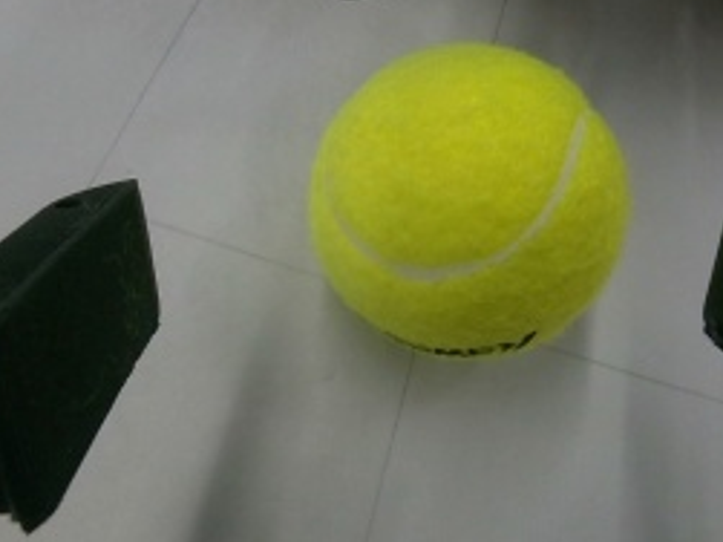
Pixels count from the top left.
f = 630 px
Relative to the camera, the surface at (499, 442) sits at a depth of 150 millimeters.
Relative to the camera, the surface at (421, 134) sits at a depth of 111 millimeters.
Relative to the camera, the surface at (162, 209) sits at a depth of 166 millimeters.
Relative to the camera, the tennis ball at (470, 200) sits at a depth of 106 millimeters.
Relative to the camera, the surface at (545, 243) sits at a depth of 108 millimeters.
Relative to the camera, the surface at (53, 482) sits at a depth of 71 millimeters.
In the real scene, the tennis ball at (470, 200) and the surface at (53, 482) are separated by 73 millimeters, point to point.
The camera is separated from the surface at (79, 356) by 75 millimeters.
